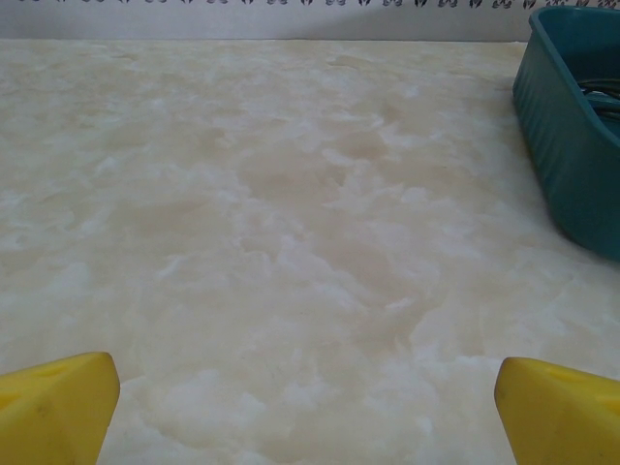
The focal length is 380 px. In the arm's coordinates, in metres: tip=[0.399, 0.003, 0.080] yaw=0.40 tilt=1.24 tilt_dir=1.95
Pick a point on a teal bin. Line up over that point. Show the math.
Teal bin: at (572, 145)
Where the gripper would land: (294, 454)
Gap right in the image ~ 0.146 m
Gap up in the image ~ 0.140 m
Image right, in the arm's axes = (cos(yaw), sin(yaw)) = (cos(0.40), sin(0.40)) = (0.921, 0.389)
Image up, in the arm's axes = (-sin(yaw), cos(yaw)) = (-0.389, 0.921)
Move = gap right * image right + gap up * image up = 0.146 * (0.921, 0.389) + 0.140 * (-0.389, 0.921) = (0.080, 0.186) m
Target = tip + move = (0.399, 0.003) + (0.080, 0.186) = (0.479, 0.189) m
Length of the move = sqrt(0.080**2 + 0.186**2) = 0.202 m
Lined up before the move (within 0.02 m)? 0.202 >= 0.02, so no
